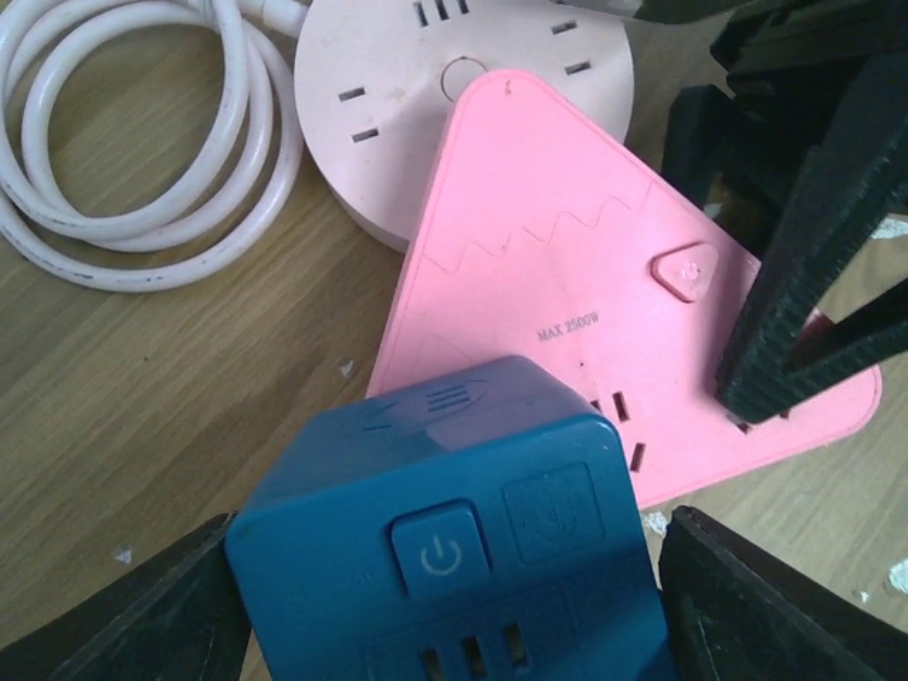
In the image, which direction should the socket @ (568, 270) be nudged to increase its distance from the round pink power strip @ (412, 71), left or right?
right
Which way should the wrist shift in the image, left or right, to go from hovering above the round pink power strip @ (412, 71) to hovering above the socket @ (568, 270)?
right
Suppose you tipped the photo onto its side so its top edge faced right. Which of the socket @ (568, 270) or the round pink power strip @ (412, 71) would sit nearer the left edge?
the socket
